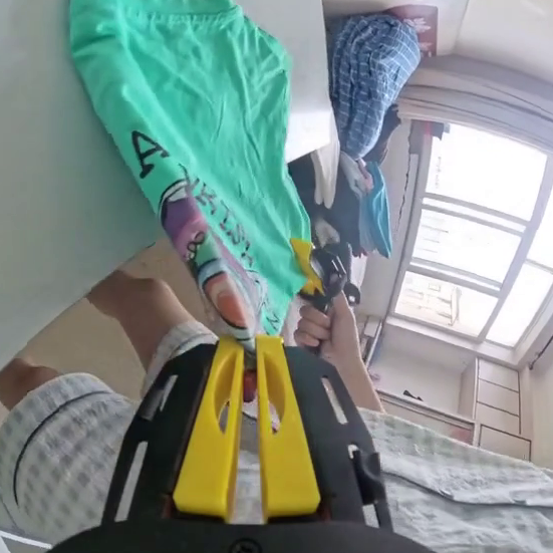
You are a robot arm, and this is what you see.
Prompt: Check whether point column 236, row 348 lies at a greater depth than point column 381, row 234. True or false?
Response: false

Prompt: Any idea how far point column 378, row 230 is from point column 310, row 200? Roughly is fine.
Response: approx. 0.29 meters

Prompt: Give me the range from the camera to point column 180, row 487. Roughly is fine.
Response: approx. 0.05 meters

Prompt: Report the depth value at point column 296, row 405. Roughly is fine.
Response: approx. 0.08 meters

Prompt: What's the range from the camera to point column 310, row 200? Roughly is fine.
Response: approx. 0.95 meters

Prompt: what is distance of point column 378, row 230 to the camera
Roughly is fine.
Response: approx. 1.04 meters

